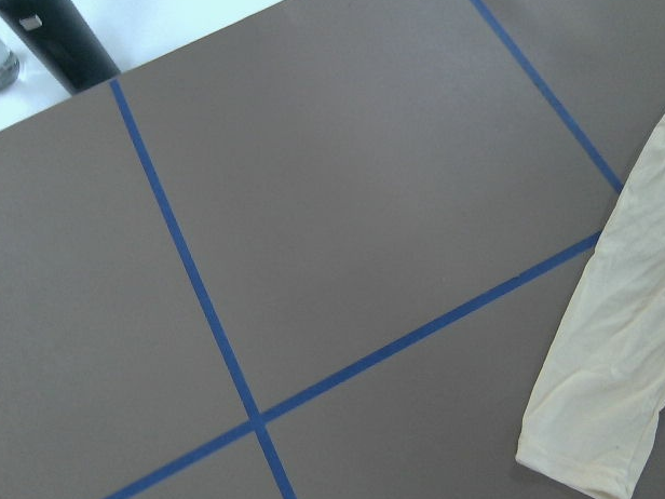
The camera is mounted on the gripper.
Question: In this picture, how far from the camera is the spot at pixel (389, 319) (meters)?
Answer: 0.46 meters

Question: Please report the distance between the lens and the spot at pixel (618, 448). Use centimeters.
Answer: 41 centimeters

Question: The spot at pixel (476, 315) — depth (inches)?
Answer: 18 inches

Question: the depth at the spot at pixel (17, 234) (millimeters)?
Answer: 512 millimeters

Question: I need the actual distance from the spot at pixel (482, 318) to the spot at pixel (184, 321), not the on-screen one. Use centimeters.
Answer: 28 centimeters

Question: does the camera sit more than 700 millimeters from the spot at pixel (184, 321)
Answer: no

